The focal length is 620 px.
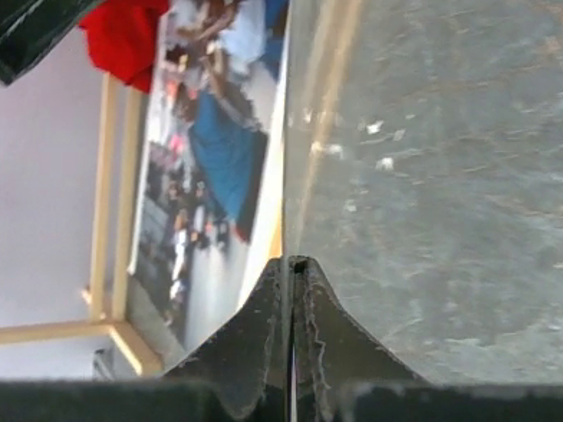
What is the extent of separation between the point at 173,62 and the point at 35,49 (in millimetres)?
281

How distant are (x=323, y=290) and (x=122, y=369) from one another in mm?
734

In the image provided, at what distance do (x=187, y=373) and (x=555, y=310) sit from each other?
22.1cm

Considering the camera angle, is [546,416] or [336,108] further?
[336,108]

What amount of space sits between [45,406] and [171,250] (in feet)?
2.018

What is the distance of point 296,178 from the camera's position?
0.437 metres

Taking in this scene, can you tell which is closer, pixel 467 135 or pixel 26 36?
pixel 467 135

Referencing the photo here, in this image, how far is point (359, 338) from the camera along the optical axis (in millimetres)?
94

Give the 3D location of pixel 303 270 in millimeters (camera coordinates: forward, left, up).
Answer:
(133, -5, -13)

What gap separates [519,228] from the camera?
0.275 meters

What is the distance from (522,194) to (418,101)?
3.32 inches

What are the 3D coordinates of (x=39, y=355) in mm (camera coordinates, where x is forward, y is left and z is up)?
(875, 335, -201)

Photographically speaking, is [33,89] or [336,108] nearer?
[336,108]

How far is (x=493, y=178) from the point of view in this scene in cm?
28.7

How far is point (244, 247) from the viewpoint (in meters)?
0.497

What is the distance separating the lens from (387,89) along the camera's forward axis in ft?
1.162

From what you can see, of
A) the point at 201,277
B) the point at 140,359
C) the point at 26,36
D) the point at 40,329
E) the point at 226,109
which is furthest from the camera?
the point at 40,329

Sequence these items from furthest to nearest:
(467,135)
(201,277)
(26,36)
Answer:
(201,277)
(26,36)
(467,135)

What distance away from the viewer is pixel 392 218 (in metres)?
0.348

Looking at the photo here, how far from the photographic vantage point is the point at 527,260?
271mm

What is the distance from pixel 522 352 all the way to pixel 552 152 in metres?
0.089

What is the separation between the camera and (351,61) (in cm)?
38.3

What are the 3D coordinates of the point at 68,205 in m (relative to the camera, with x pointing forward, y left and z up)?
(0.830, 0.281, 0.007)
